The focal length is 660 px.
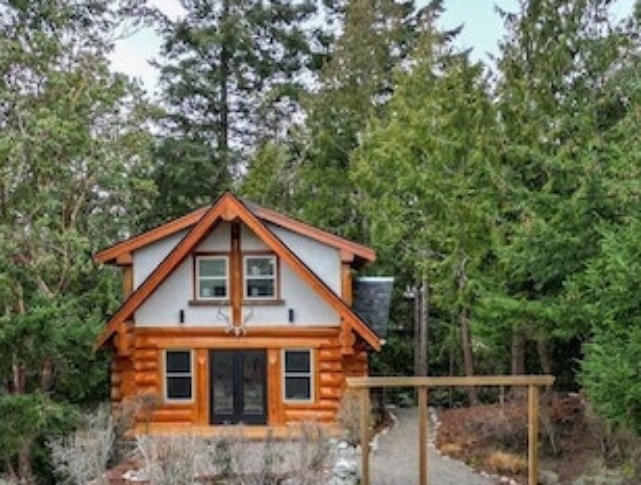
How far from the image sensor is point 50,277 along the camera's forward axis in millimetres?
14234

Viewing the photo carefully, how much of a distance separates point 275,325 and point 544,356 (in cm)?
642

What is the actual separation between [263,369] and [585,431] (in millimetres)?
7308

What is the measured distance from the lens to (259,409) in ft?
52.3

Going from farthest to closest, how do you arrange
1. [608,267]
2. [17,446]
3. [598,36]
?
[598,36] → [17,446] → [608,267]

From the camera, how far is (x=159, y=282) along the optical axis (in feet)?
51.2

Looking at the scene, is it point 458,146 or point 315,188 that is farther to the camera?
point 315,188

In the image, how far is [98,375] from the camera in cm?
1659

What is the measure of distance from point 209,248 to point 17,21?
6632mm

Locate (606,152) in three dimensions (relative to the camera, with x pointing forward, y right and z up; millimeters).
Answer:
(14253, 5608, 1701)

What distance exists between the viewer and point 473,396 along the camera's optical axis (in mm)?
19295

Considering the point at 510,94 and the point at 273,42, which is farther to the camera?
the point at 273,42

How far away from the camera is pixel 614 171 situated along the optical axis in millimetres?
13081

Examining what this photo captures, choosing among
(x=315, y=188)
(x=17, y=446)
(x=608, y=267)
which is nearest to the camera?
(x=608, y=267)

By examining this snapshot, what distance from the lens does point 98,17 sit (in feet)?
52.4

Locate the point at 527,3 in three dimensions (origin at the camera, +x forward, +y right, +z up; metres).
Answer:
(15.74, 4.40, 5.12)

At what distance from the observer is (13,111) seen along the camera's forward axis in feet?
44.7

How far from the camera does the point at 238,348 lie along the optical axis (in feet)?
52.5

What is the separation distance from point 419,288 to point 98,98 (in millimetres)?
10437

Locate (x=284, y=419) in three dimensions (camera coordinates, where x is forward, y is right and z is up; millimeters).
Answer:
(15835, -915, -4337)

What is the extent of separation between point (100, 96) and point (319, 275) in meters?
6.50

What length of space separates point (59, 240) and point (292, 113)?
15.3 m

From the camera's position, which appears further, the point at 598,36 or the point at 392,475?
the point at 598,36
